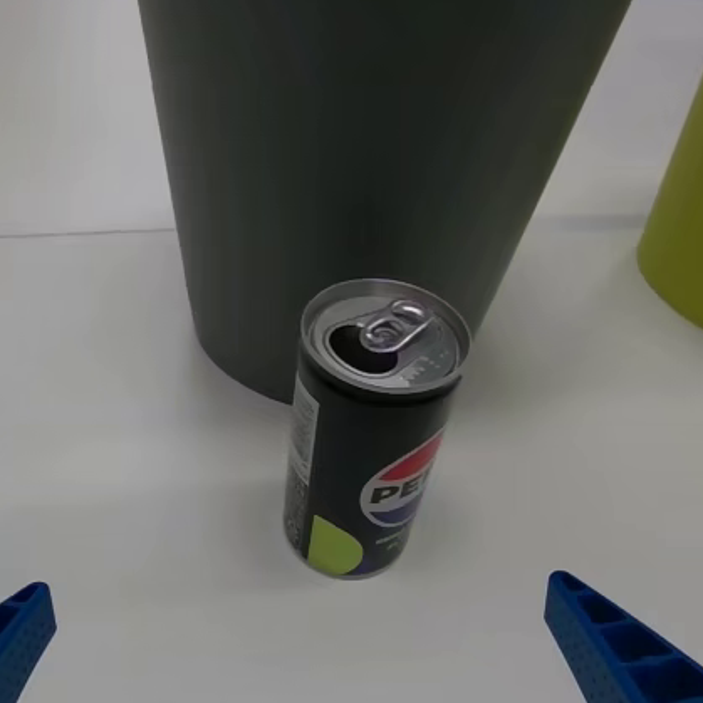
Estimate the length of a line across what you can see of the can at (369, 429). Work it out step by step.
Actual size ≈ 4.8 cm
Opposite edges: (293, 407), (436, 449)
Apparent size = √((436 − 293)² + (449 − 407)²) = 149 px
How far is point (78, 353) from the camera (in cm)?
33.6
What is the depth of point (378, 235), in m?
0.245
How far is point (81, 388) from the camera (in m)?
0.320
